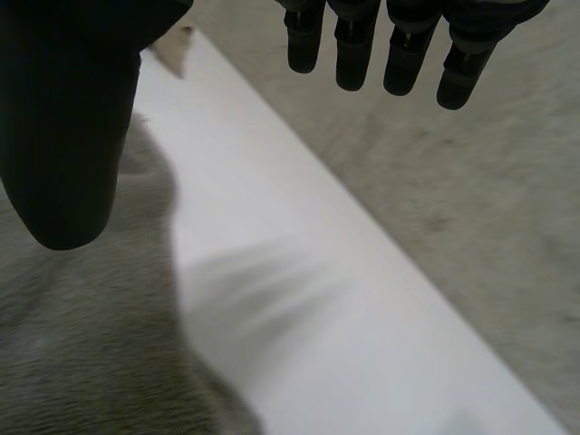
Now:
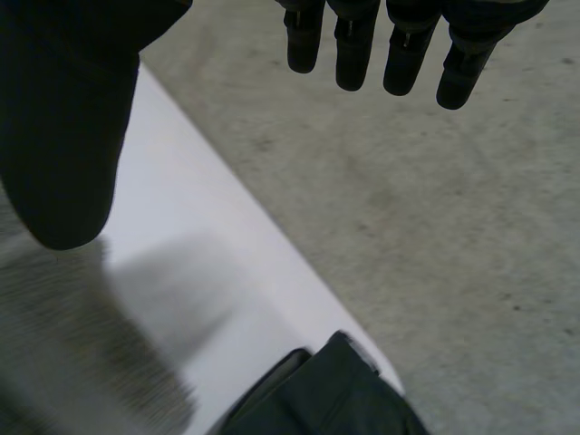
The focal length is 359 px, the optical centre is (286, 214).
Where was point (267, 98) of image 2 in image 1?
[440, 177]
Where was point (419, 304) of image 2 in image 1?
out of view
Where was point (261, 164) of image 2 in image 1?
[435, 244]
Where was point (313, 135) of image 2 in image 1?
[496, 213]
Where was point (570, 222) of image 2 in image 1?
out of view
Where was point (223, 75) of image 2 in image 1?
[390, 158]
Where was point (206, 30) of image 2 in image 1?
[372, 117]
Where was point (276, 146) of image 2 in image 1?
[452, 225]
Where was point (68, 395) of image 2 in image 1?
out of view
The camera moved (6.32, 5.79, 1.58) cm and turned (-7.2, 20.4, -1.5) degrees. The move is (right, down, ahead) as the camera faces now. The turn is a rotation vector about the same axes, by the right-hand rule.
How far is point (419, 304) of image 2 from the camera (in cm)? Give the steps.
In image 1: out of view, so can't triangulate
Depth by eye ≈ 56.3 cm
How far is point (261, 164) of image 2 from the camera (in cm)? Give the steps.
In image 1: (435, 244)
Lens distortion: small
Without the rotation = (435, 244) rotated by (7.2, -20.4, 1.5) degrees = (299, 200)
Disparity in x = 299 - 261 = 38 px
Pixels from centre = 299 - 286 = 13 px
Depth = (focal length * move right - pixels from centre * move ahead) / disparity = (359 * 6.32 - 13 * 1.58) / 38 = (2268.88 - 20.54) / 38 = 2248.34 / 38 = 59.2 cm
